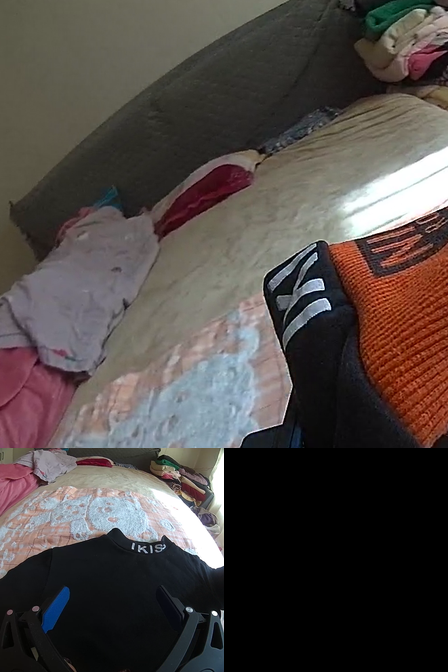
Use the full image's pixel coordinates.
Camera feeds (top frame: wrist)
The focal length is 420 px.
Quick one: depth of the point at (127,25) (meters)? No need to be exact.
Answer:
2.09 meters
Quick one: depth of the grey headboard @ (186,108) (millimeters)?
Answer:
2015 millimeters
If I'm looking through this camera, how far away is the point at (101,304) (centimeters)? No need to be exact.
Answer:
106 centimeters
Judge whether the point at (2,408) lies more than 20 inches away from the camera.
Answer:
Yes
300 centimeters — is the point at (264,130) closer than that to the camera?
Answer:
Yes
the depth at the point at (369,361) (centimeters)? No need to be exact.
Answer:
8 centimeters
